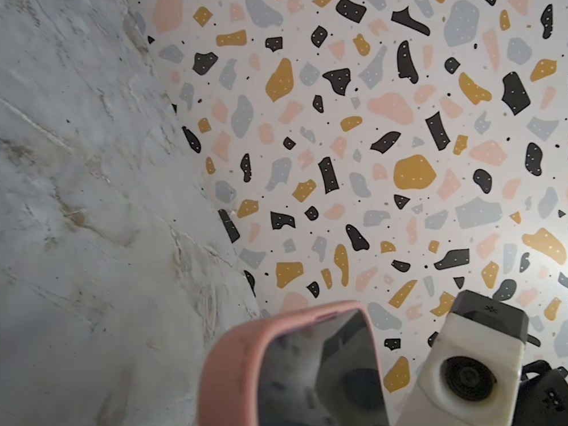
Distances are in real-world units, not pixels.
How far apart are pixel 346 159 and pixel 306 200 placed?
0.090 metres

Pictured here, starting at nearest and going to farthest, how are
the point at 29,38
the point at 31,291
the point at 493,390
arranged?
the point at 493,390 < the point at 31,291 < the point at 29,38

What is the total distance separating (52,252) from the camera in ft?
0.952

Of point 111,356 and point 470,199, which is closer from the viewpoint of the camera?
point 111,356

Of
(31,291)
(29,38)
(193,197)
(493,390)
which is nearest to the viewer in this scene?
(493,390)

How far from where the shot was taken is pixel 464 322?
147 mm

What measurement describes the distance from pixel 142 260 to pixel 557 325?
0.632 m

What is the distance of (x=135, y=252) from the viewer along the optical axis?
1.229 feet

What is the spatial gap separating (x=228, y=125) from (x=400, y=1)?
1.048ft

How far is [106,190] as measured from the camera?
1.223 ft

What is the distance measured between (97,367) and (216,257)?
0.249 metres

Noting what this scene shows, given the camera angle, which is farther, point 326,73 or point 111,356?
point 326,73

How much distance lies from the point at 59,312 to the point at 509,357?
27.8 cm

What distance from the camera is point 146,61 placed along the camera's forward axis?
1.846 feet

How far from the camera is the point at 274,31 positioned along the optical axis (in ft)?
2.032

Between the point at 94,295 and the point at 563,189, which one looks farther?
the point at 563,189

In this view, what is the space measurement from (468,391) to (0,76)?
1.220ft

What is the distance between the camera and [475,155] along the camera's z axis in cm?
59.0

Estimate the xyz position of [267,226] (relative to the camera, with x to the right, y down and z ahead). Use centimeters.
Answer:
(-2.6, 2.4, 65.3)

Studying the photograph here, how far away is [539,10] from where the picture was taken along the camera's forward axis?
0.554 meters

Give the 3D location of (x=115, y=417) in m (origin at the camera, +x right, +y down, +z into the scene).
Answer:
(-0.121, 0.139, 0.281)

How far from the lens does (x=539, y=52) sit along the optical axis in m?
0.561

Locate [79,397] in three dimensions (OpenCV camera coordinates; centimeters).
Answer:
(-13.6, 11.6, 26.2)
